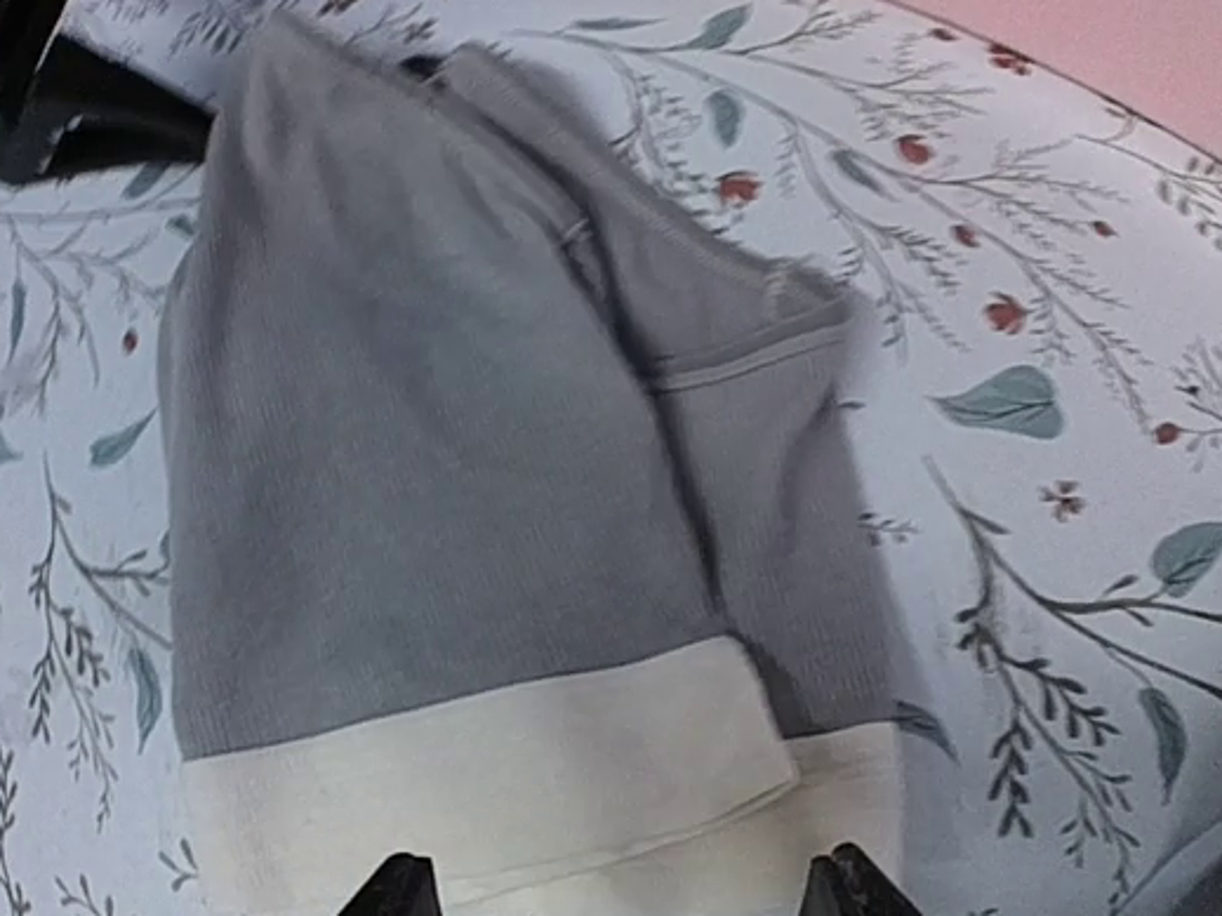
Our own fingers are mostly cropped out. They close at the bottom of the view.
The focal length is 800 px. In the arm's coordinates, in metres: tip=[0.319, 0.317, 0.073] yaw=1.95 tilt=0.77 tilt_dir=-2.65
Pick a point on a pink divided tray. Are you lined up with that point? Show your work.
Pink divided tray: pixel (1216, 24)
Spot straight below the gripper: (656, 830)
Offset right in the image ≈ 0.165 m
Offset up in the image ≈ 0.179 m
Image right, in the arm's axes = (cos(yaw), sin(yaw)) = (cos(1.95), sin(1.95)) = (-0.370, 0.929)
Image up, in the arm's axes = (-sin(yaw), cos(yaw)) = (-0.929, -0.370)
Move = offset right × image right + offset up × image up = 0.165 × (-0.370, 0.929) + 0.179 × (-0.929, -0.370) = (-0.227, 0.087) m
Target = tip + move = (0.319, 0.317) + (-0.227, 0.087) = (0.092, 0.404) m
Length of the move = √((-0.227)² + 0.087²) = 0.243 m
Lined up (within 0.02 m)? 0.243 ≥ 0.02, so no
